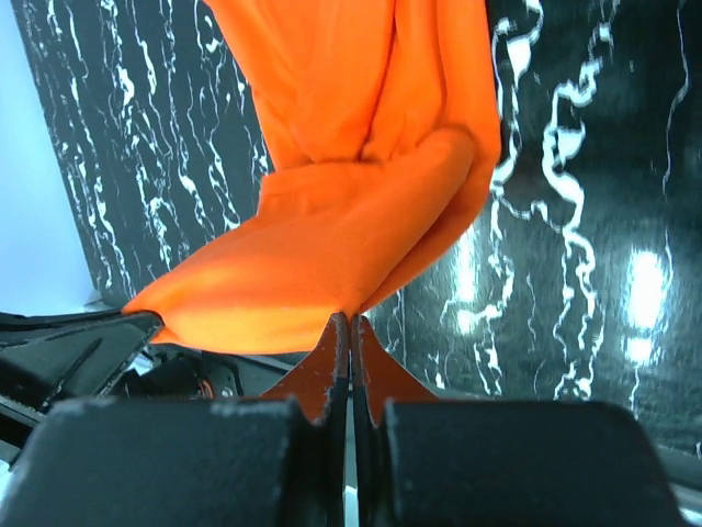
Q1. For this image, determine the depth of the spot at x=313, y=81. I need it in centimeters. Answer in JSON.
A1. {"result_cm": 33}

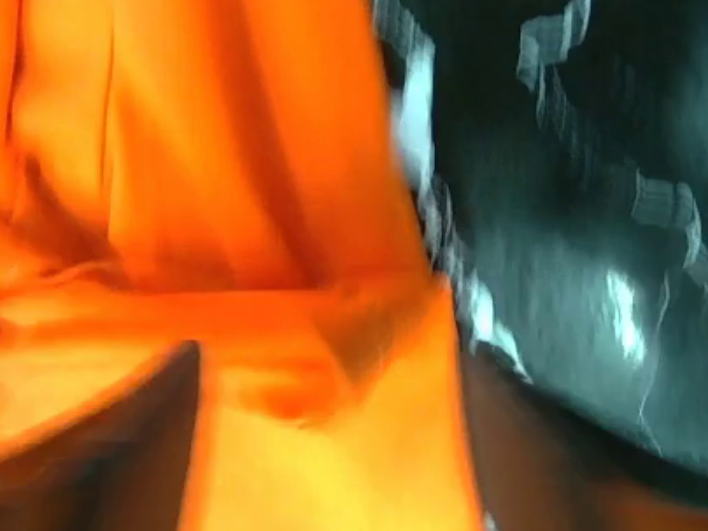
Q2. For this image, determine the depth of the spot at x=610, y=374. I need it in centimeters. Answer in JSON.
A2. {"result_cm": 19}

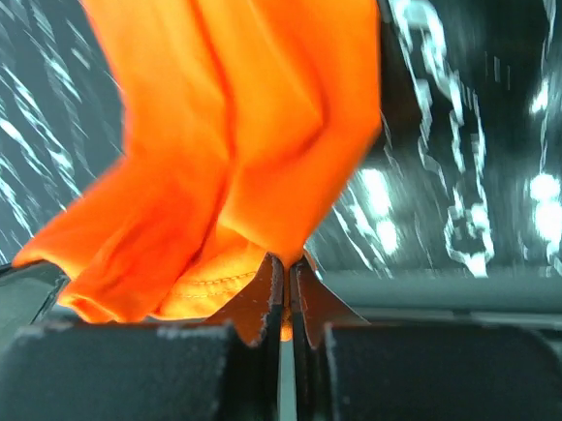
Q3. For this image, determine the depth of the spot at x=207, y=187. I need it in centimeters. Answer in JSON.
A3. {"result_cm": 23}

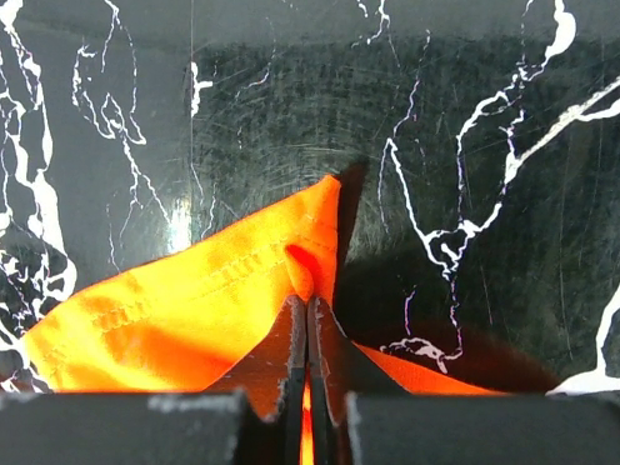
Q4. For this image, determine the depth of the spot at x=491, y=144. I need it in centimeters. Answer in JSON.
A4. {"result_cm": 13}

